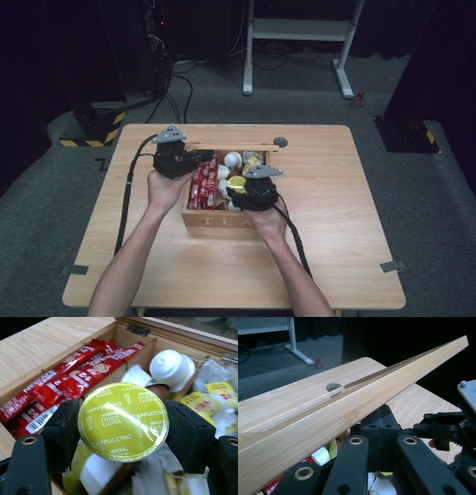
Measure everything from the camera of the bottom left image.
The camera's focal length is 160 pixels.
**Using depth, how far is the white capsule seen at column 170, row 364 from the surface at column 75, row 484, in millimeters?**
Around 157 mm, point to point.

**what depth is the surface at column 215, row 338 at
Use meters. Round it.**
I'd say 0.19 m.

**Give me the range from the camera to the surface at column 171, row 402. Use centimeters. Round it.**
Somewhere near 9 cm.

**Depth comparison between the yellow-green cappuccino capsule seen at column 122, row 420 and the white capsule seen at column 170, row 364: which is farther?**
The white capsule, it's more distant.

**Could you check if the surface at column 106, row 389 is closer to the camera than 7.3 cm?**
no

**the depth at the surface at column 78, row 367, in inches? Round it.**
7 in from the camera.

